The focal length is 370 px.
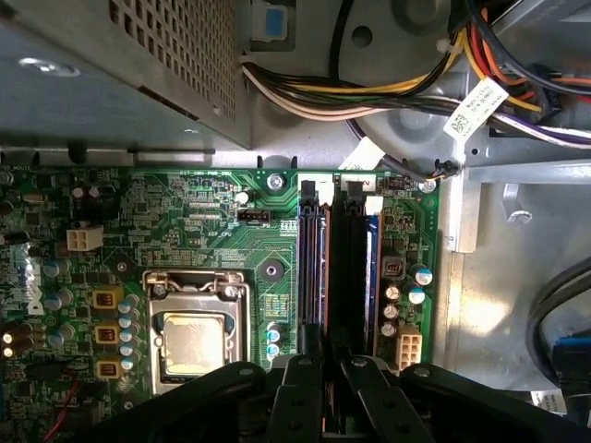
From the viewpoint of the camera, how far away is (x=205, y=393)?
9.2 cm

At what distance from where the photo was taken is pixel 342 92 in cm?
16.9

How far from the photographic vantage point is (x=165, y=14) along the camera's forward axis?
0.071 meters

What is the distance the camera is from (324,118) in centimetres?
16.8

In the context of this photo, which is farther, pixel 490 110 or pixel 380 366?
pixel 490 110

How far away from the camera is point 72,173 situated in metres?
0.176

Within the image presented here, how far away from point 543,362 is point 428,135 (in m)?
0.135

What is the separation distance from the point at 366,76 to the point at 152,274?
14.2 centimetres

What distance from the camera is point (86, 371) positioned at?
0.620ft

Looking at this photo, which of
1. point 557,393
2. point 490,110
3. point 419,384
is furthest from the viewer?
point 557,393

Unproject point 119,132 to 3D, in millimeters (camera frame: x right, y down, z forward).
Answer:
(-57, -30, 117)

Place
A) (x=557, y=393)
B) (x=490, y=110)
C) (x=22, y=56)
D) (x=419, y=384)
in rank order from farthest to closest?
(x=557, y=393) > (x=490, y=110) > (x=419, y=384) > (x=22, y=56)

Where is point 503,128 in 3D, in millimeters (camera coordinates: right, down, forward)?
(92, -43, 159)

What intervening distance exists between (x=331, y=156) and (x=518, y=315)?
0.134 meters

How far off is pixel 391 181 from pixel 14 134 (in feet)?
0.503

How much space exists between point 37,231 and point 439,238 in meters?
0.202

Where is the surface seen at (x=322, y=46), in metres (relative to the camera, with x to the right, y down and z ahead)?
(0.013, -0.086, 0.175)

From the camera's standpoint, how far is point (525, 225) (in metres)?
0.191

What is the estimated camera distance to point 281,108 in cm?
17.9

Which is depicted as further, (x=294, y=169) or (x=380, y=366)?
(x=294, y=169)

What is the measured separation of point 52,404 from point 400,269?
0.640ft

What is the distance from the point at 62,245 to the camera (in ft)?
0.585

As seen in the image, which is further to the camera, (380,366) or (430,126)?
(430,126)
